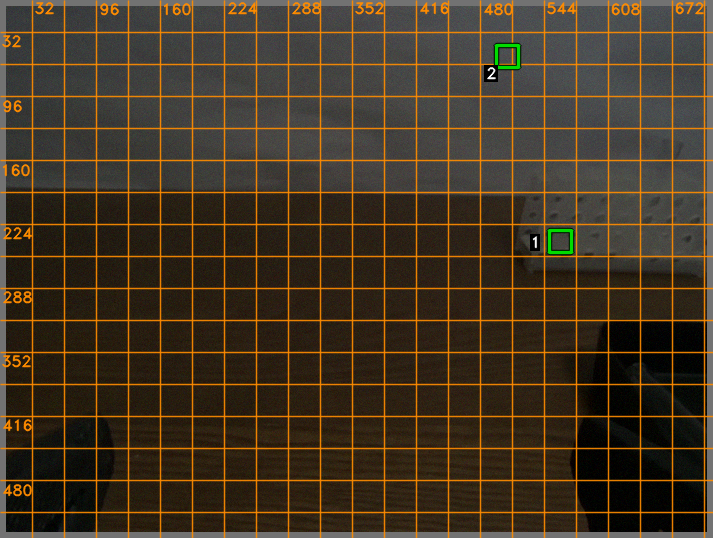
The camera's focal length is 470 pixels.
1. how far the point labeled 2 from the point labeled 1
236 mm
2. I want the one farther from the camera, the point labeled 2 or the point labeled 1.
the point labeled 2
